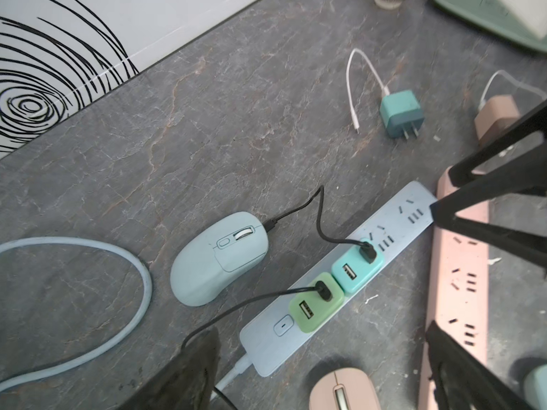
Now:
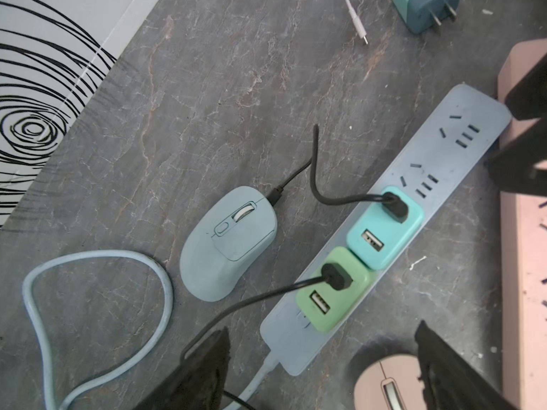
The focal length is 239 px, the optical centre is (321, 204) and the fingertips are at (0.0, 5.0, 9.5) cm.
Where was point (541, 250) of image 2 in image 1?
[450, 300]
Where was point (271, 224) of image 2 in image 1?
[264, 248]
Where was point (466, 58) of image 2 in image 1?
[421, 163]
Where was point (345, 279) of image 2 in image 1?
[329, 294]
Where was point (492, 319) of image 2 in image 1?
[417, 348]
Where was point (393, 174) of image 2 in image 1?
[365, 230]
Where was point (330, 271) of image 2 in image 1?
[321, 285]
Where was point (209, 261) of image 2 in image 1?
[205, 268]
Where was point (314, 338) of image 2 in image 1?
[288, 343]
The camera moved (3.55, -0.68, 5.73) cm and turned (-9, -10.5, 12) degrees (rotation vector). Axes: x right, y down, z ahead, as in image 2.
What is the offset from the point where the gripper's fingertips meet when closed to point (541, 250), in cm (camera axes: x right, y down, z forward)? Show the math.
Match in image 1: (450, 300)
Lens distortion: small
With the camera's turn undone = (450, 300) rotated by (9, 10.5, -12) degrees = (521, 233)
Parallax in x = 521 - 541 = -20 px
Pixels from centre = 521 - 321 = 200 px
Depth = (focal length * move right - pixels from centre * move ahead) / parallax = (239 * 3.55 - 200 * 5.73) / (-20) = (848.45 - 1146) / (-20) = -297.55 / (-20) = 14.9 cm
Right of the camera ~ 13.7 cm
Down from the camera ~ 2.7 cm
From the fingertips = (right, down, depth) - fingertips = (13.7, 2.7, 14.9) - (0.0, 5.0, 9.5) = (13.7, -2.3, 5.4) cm
Would the fingertips close on that exact spot? no
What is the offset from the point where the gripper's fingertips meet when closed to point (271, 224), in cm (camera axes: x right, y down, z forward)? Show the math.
Match in image 1: (264, 248)
Lens distortion: small
With the camera's turn undone = (264, 248) rotated by (9, 10.5, -12) degrees = (315, 215)
Parallax in x = 315 - 271 = 44 px
Pixels from centre = 315 - 321 = -6 px
Depth = (focal length * move right - pixels from centre * move ahead) / parallax = (239 * 3.55 - (-6) * 5.73) / 44 = (848.45 - (-34.38)) / 44 = 882.83 / 44 = 20.1 cm
Right of the camera ~ -4.2 cm
Down from the camera ~ 1.5 cm
From the fingertips = (right, down, depth) - fingertips = (-4.2, 1.5, 20.1) - (0.0, 5.0, 9.5) = (-4.2, -3.5, 10.6) cm
Would the fingertips close on that exact spot? no
